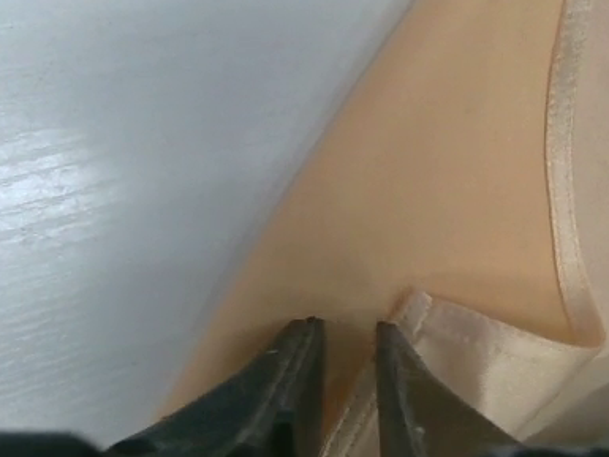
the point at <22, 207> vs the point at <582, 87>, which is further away The point at <582, 87> is the farther one.
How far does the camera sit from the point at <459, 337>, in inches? Depth: 5.8 inches.
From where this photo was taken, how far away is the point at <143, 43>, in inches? Somewhere near 5.3 inches.
